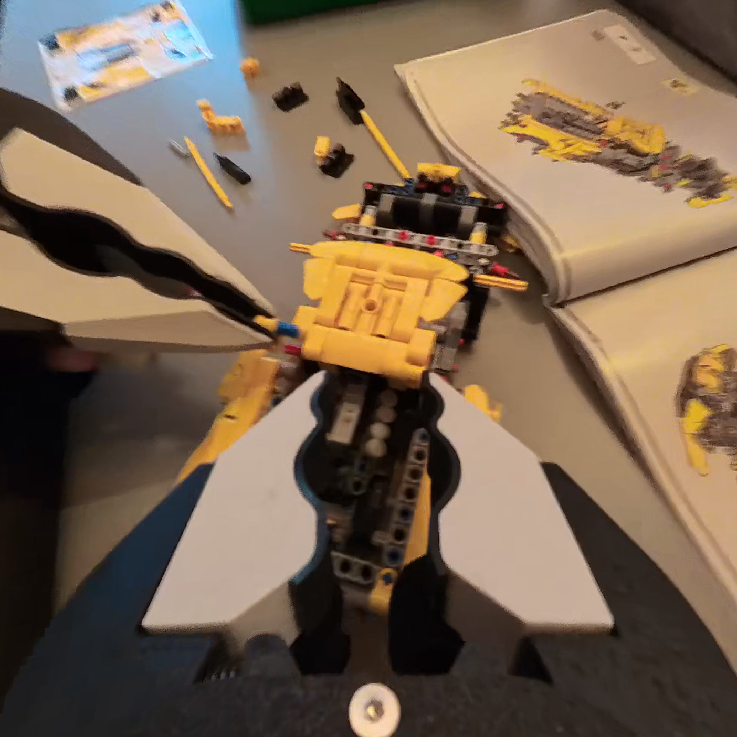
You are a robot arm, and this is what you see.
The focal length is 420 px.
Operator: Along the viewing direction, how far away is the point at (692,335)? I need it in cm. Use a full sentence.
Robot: The camera depth at the point at (692,335) is 21.4 centimetres.
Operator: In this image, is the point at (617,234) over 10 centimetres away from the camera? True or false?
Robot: true
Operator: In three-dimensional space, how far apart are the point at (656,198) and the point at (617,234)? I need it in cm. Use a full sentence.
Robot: The distance of the point at (656,198) from the point at (617,234) is about 4.0 centimetres.
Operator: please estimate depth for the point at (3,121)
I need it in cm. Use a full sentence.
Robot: Seen from the camera, the point at (3,121) lies at a depth of 15.9 centimetres.
